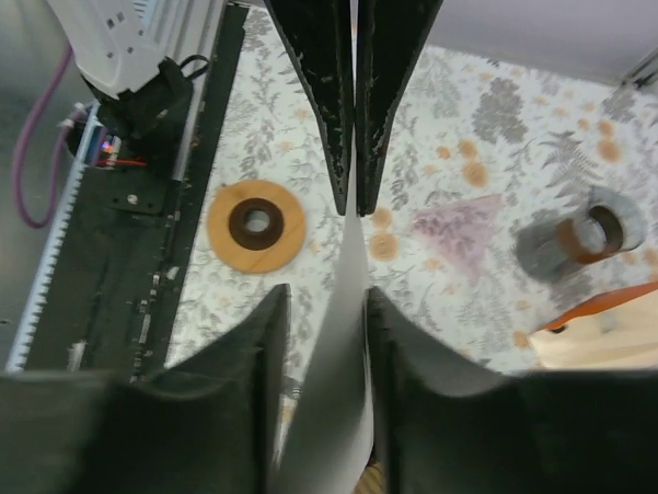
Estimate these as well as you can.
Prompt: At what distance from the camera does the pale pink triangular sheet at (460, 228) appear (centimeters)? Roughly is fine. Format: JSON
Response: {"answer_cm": 58}

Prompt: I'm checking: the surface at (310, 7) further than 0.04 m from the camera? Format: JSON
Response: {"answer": true}

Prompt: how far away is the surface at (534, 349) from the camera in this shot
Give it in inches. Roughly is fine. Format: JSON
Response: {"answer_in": 21}

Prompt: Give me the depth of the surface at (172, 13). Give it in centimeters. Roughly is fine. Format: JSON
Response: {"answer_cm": 61}

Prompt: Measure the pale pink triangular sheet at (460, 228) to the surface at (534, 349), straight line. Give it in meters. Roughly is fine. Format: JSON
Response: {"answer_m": 0.18}

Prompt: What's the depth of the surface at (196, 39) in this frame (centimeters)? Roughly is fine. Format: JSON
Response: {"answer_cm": 61}

